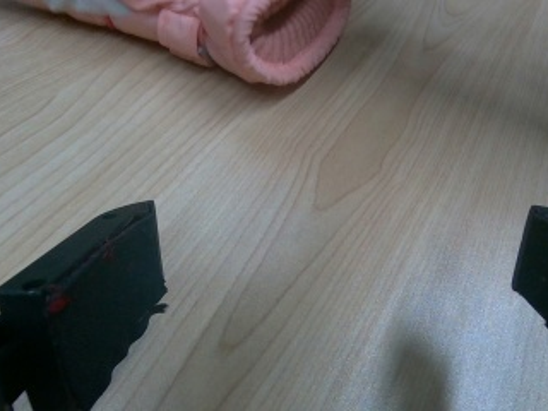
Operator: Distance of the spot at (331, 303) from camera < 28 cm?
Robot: Yep.
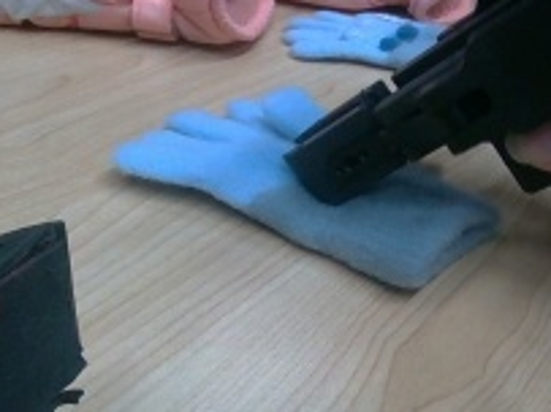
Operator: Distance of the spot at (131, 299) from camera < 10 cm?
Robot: Nope.
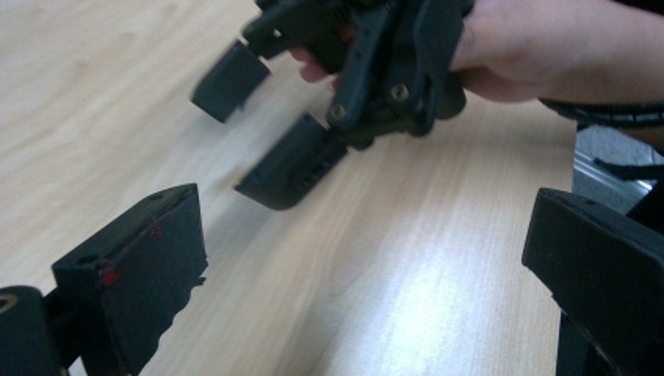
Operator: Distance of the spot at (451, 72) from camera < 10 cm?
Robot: Nope.
